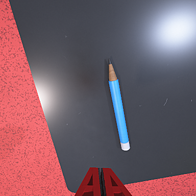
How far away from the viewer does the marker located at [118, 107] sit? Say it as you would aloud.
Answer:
nineteen centimetres
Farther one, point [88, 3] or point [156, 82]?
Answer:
point [156, 82]
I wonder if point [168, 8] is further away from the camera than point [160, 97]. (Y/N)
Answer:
N
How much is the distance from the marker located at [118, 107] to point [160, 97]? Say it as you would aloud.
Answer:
six centimetres
